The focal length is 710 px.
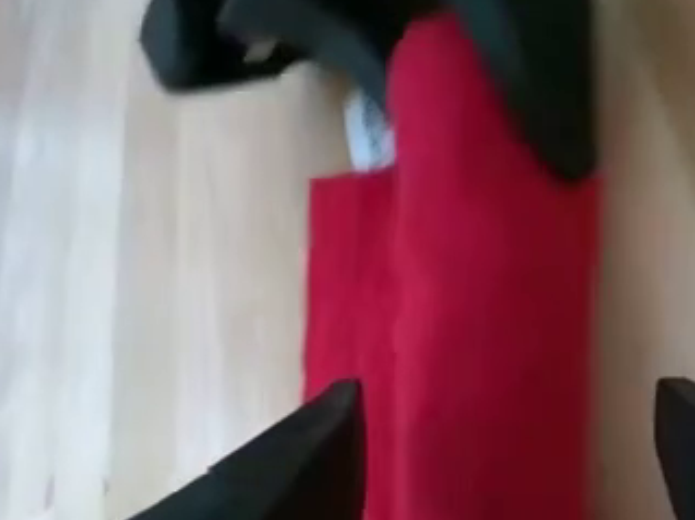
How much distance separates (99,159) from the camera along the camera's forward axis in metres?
0.345

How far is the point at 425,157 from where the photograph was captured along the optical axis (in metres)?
0.142

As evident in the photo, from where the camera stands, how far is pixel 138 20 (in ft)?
1.177

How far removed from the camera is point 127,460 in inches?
10.24

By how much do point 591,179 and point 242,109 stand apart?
0.162 metres

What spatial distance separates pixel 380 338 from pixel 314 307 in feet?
0.100

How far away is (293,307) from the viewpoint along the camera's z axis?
219 mm

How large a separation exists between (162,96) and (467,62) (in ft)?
0.672

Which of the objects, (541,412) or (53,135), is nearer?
(541,412)

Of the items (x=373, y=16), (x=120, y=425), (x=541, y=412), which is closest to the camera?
(x=541, y=412)

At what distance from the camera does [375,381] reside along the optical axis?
17.2cm

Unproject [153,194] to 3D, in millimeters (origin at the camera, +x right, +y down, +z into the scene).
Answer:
(-77, -26, 299)

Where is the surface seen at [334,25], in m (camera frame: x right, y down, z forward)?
(-0.003, -0.056, 0.175)

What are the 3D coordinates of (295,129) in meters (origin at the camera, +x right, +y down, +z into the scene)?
(-0.017, -0.043, 0.244)

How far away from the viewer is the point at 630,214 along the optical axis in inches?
5.74

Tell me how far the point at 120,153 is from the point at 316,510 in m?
0.282

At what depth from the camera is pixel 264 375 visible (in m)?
0.220

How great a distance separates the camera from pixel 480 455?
12.4cm

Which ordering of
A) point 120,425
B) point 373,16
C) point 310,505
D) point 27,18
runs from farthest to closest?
point 27,18
point 120,425
point 373,16
point 310,505

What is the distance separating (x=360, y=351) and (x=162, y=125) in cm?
17.3

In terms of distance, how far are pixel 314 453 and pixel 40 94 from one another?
399 millimetres

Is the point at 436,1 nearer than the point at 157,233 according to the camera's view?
Yes
